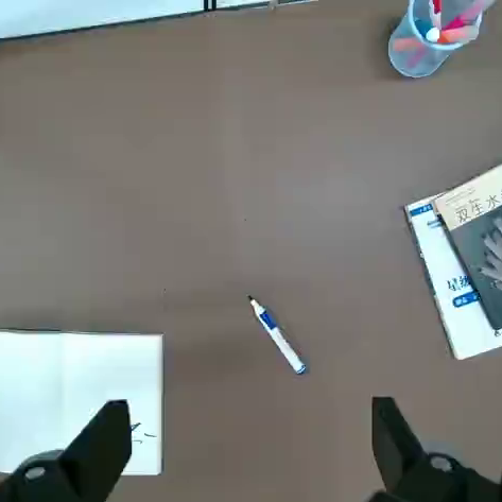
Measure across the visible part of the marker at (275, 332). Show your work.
Actual size ≈ 13.8 cm
Opposite edges: (249, 295), (303, 372)
Size in pixels = √((303 − 249)² + (372 − 295)²) = 94 px
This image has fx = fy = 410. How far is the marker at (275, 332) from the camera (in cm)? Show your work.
Depth = focal length × actual size / size in pixels = 410 × 13.8 / 94 = 60.2 cm
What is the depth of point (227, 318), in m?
0.606
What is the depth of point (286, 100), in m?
0.595
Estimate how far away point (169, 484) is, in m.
0.615
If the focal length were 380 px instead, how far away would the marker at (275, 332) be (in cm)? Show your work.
Depth = focal length × actual size / size in pixels = 380 × 13.8 / 94 = 55.8 cm
